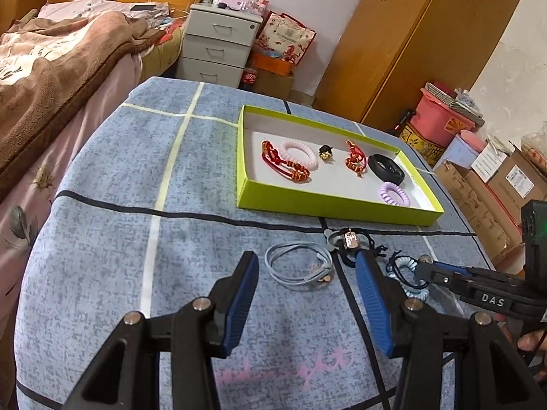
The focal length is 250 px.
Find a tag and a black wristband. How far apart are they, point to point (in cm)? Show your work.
Tag: pixel (516, 177), depth ≈ 72.3 cm
Black wristband: pixel (394, 173), depth ≈ 38.2 cm
Difference in the image plane ≈ 71.5 cm
Depth difference = 72.3 - 38.2 = 34.1 cm
Distance = √(difference in the image plane² + depth difference²) = √(71.5² + 34.1²) = 79.2 cm
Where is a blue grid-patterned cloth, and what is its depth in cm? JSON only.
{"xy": [118, 236], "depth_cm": 14.0}
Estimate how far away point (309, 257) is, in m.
0.21
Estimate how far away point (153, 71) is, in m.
0.82
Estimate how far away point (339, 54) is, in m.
1.54
